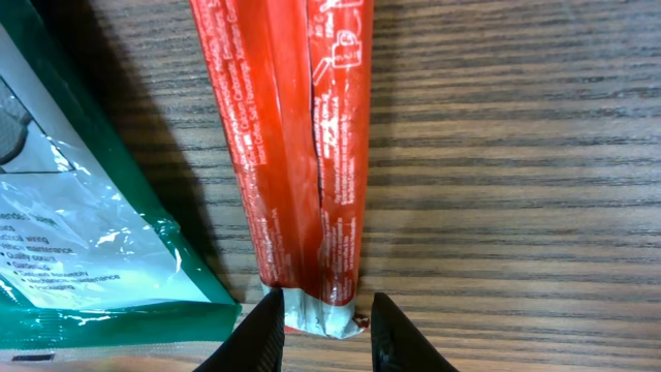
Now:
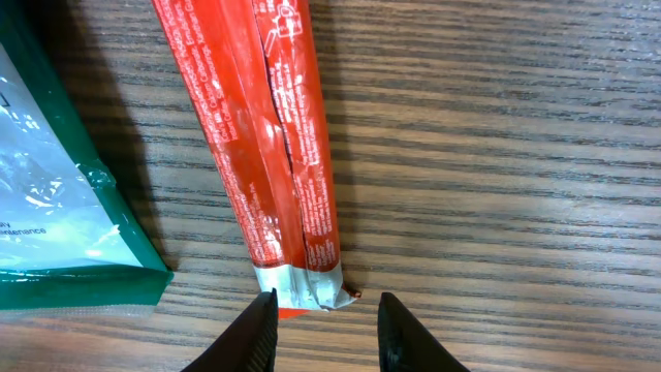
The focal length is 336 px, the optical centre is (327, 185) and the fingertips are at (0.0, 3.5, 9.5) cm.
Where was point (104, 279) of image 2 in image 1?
[177, 313]
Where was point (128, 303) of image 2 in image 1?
[197, 340]
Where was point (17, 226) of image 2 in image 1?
[93, 274]
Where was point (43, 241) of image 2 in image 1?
[118, 285]
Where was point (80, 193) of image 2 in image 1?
[147, 241]
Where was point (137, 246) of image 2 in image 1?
[204, 283]
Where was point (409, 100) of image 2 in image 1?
[497, 114]
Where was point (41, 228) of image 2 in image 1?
[115, 275]
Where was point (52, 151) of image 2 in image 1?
[117, 205]
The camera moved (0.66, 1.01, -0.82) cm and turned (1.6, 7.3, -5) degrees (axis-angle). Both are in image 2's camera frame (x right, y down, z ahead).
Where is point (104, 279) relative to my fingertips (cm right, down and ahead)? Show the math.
Same point in image 1: (177, 313)
Lens distortion: small
Corrected for the turn = (177, 313) rotated by (-1.6, -7.3, 5) degrees = (108, 317)
Disparity in y = 317 - 279 = 38 px
Pixels from centre = 317 - 185 = 132 px
Depth = (focal length × move down - pixels from centre × move ahead) / disparity = (336 × 1.01 - 132 × (-0.82)) / 38 = (339.36 - (-108.24)) / 38 = 447.6 / 38 = 11.8 cm
Right of the camera = (x - centre x) × depth / focal length = (104 - 327) × 11.8 / 336 = -7.8 cm
Down from the camera = (y - centre y) × depth / focal length = (279 - 185) × 11.8 / 336 = 3.3 cm
From the fingertips = (right, down, depth) - fingertips = (-7.8, 3.3, 11.8) - (0.0, 3.5, 9.5) = (-7.8, -0.2, 2.3) cm
Between the fingers? no
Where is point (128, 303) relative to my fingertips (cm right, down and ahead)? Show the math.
Same point in image 1: (197, 340)
Lens distortion: small
Corrected for the turn = (197, 340) rotated by (-1.6, -7.3, 5) degrees = (128, 347)
Disparity in y = 347 - 303 = 44 px
Pixels from centre = 347 - 185 = 162 px
Depth = (focal length × move down - pixels from centre × move ahead) / disparity = (336 × 1.01 - 162 × (-0.82)) / 44 = (339.36 - (-132.84)) / 44 = 472.2 / 44 = 10.7 cm
Right of the camera = (x - centre x) × depth / focal length = (128 - 327) × 10.7 / 336 = -6.3 cm
Down from the camera = (y - centre y) × depth / focal length = (303 - 185) × 10.7 / 336 = 3.8 cm
From the fingertips = (right, down, depth) - fingertips = (-6.3, 3.8, 10.7) - (0.0, 3.5, 9.5) = (-6.3, 0.3, 1.2) cm
Between the fingers? no
